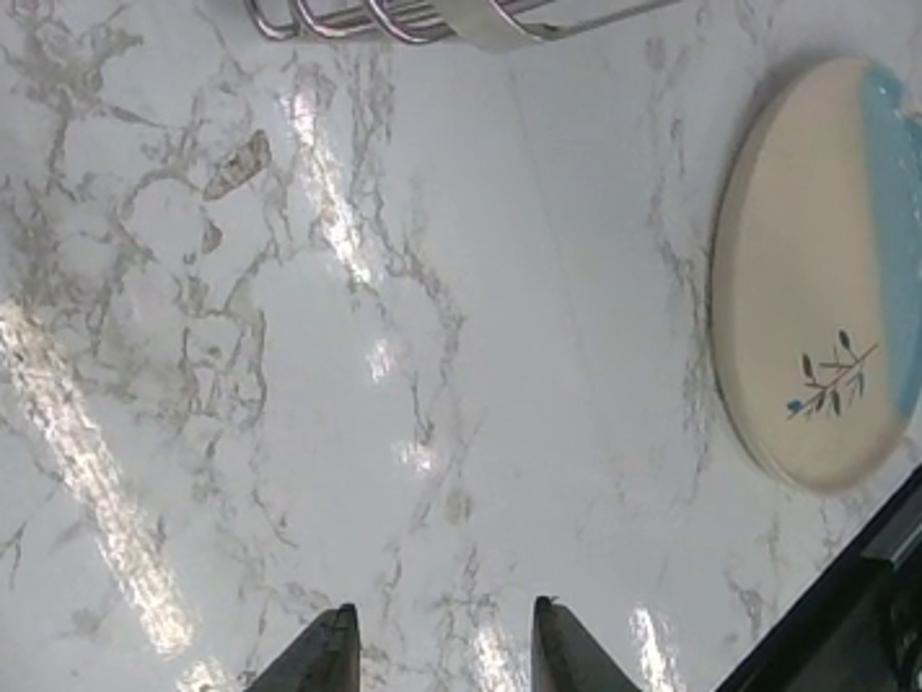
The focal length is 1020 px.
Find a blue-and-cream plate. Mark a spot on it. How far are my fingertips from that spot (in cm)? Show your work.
Where the fingertips would meet: pixel (440, 623), depth ~ 14.9 cm
Blue-and-cream plate: pixel (827, 283), depth ~ 49.5 cm
Ahead = object depth - fingertip depth = 49.5 - 14.9 = 34.6 cm
Right of the fingertips ~ 18.5 cm
Down from the fingertips ~ -12.2 cm
Straight-line distance = sqrt(ahead**2 + right**2 + down**2) = sqrt(34.6**2 + 18.5**2 + (-12.2)**2) = 41.1 cm
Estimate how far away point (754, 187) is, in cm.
44.0
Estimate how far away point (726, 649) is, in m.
0.489
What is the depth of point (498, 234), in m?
0.350
